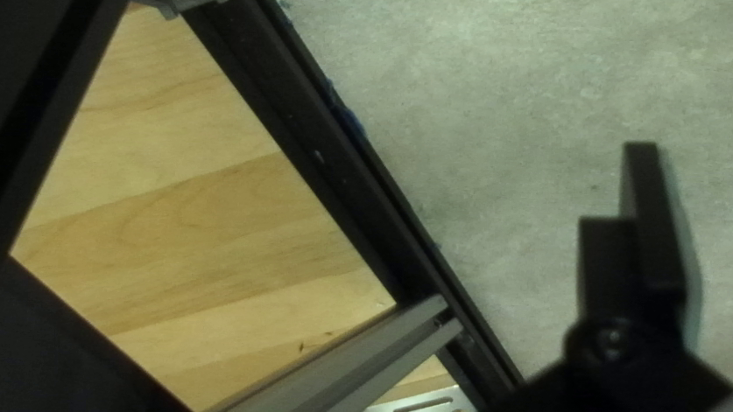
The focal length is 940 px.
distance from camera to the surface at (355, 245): 35.8 centimetres
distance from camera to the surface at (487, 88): 32.3 centimetres
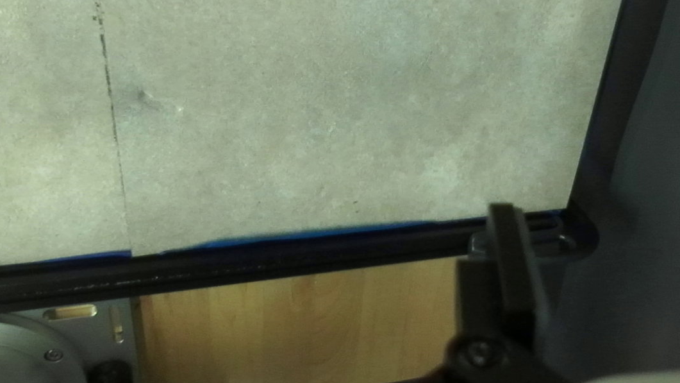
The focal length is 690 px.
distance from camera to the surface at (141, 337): 46.6 centimetres
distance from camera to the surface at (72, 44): 36.2 centimetres
